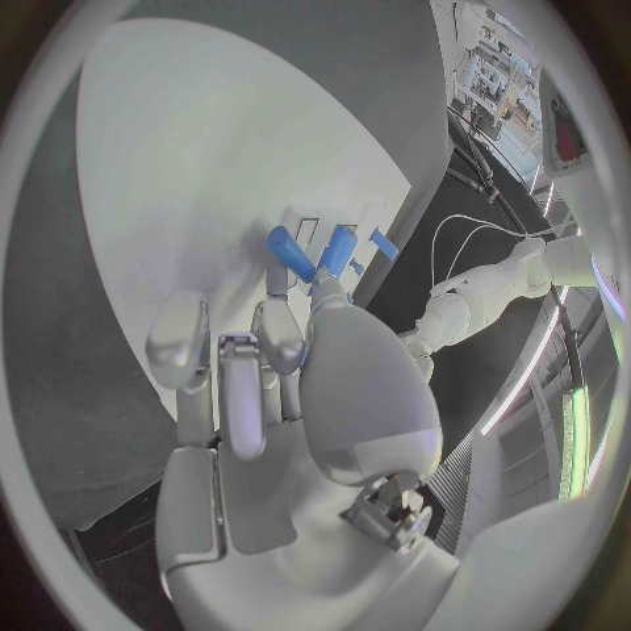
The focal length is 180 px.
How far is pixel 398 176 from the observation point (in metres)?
0.207

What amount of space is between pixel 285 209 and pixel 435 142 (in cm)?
36.3

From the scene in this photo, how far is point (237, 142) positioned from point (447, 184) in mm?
798

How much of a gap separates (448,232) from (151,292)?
2.752 ft

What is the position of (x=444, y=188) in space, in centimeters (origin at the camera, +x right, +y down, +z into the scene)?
(53.2, -39.8, 50.7)

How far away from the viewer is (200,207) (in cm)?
6.9

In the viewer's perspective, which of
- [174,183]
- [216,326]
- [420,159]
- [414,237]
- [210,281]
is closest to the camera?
[174,183]

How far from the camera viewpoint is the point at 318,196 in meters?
0.126

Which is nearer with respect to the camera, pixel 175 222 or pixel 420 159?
pixel 175 222

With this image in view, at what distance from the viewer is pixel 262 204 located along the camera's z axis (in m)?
0.096

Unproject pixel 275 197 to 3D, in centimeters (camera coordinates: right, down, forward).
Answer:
(-2.1, -5.8, 10.0)

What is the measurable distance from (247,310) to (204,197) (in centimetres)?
9.2

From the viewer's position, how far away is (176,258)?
2.93 inches

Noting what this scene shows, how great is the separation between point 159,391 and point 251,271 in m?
0.115

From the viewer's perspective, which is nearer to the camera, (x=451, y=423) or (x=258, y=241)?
(x=258, y=241)

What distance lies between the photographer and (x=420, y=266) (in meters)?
0.659

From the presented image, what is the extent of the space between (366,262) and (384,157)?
0.185 meters

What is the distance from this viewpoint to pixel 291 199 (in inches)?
4.30

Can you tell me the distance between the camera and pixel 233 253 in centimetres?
10.2

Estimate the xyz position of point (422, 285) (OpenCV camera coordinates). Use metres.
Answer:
(0.492, -0.101, 0.676)

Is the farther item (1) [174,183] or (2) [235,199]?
(2) [235,199]

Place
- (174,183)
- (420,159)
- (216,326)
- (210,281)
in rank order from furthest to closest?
(420,159) → (216,326) → (210,281) → (174,183)

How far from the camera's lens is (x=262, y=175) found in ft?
0.274
